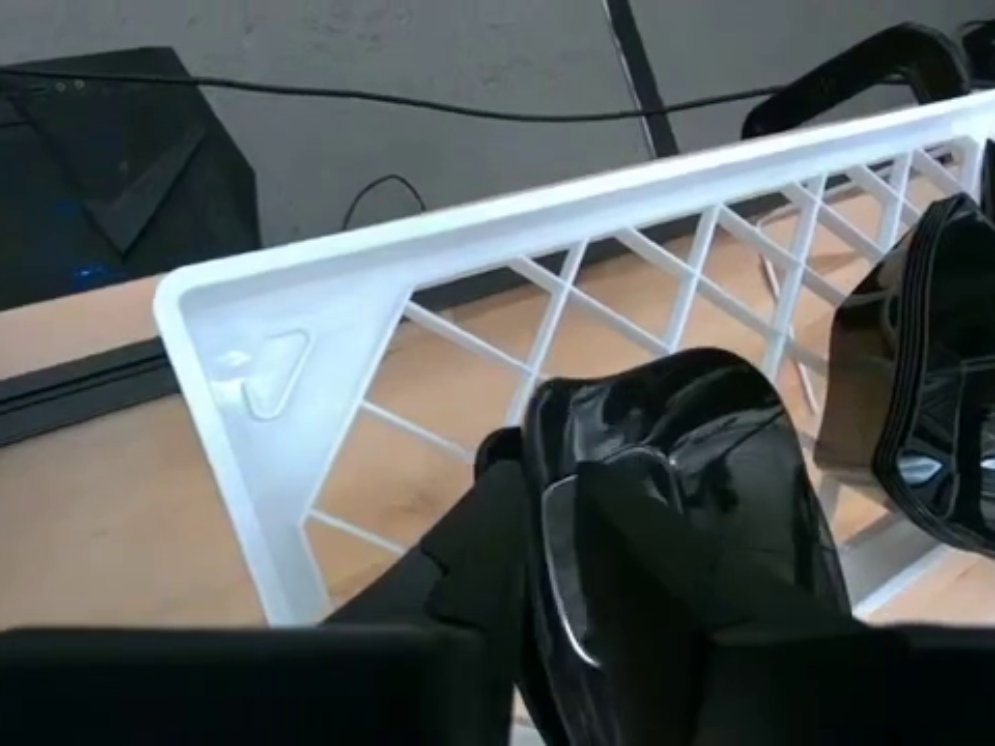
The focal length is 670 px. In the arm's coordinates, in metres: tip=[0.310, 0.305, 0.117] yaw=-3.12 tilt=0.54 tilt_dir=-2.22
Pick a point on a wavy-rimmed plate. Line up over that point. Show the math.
Wavy-rimmed plate: at (985, 394)
Spot straight below the gripper: (536, 492)
Error right in the image: about 0.172 m
Error up in the image: about 0.020 m
Image right, in the arm's axes = (cos(yaw), sin(yaw)) = (cos(-3.12), sin(-3.12)) = (-1.000, -0.022)
Image up, in the arm's axes = (-sin(yaw), cos(yaw)) = (0.022, -1.000)
Move = error right * image right + error up * image up = 0.172 * (-1.000, -0.022) + 0.020 * (0.022, -1.000) = (-0.172, -0.024) m
New position = tip + move = (0.310, 0.305) + (-0.172, -0.024) = (0.138, 0.281) m
Length of the move = sqrt((-0.172)^2 + (-0.024)^2) = 0.174 m
Lined up already (within 0.02 m)? 0.174 >= 0.02, so no
